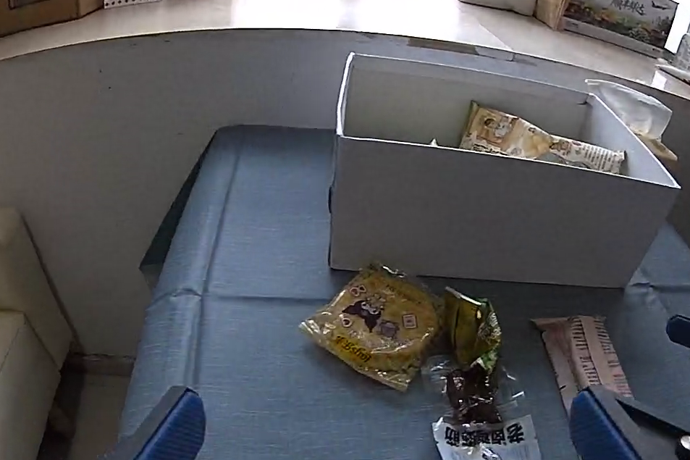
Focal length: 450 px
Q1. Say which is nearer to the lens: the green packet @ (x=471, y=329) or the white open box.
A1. green packet

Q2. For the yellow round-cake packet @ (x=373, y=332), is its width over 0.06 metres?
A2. Yes.

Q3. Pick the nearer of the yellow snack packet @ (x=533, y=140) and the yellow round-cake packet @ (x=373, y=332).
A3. yellow round-cake packet

